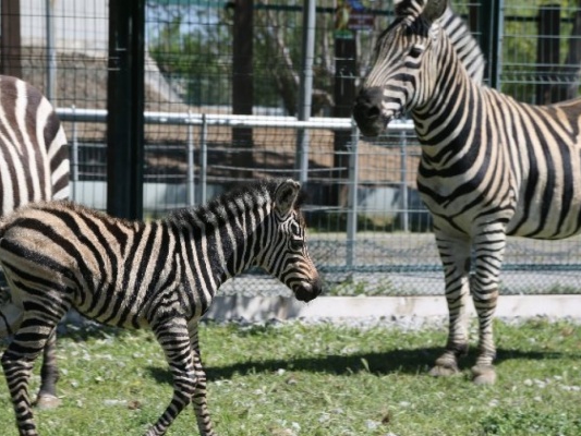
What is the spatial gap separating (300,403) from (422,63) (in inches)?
105

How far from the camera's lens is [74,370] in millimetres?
7867

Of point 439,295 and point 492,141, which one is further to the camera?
point 439,295

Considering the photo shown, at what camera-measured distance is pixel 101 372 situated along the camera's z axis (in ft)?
25.6

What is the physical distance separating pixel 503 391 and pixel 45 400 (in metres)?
3.22

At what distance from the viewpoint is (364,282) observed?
1053cm

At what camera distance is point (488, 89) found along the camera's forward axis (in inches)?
343

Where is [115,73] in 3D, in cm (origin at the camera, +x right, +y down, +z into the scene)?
(-160, -132, 966)

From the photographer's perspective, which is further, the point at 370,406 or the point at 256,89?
the point at 256,89

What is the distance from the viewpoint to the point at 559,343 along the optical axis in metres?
9.26

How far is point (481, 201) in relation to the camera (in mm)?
7918

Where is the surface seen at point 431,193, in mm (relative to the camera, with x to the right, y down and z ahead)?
(1074, -187, 8136)

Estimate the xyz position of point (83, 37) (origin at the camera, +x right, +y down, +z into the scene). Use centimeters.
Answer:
(-191, -166, 972)

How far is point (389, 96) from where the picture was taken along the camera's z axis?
7.75m

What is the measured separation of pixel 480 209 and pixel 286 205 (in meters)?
2.34

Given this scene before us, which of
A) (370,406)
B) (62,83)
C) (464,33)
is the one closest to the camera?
(370,406)

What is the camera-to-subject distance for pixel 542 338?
9.38 metres

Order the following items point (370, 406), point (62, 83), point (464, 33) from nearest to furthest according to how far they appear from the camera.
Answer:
point (370, 406)
point (464, 33)
point (62, 83)

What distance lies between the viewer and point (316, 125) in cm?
1063

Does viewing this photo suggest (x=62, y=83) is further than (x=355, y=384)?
Yes

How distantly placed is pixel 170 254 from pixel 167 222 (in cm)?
24

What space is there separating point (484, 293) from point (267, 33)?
5.04m

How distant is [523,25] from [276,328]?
16.3 ft
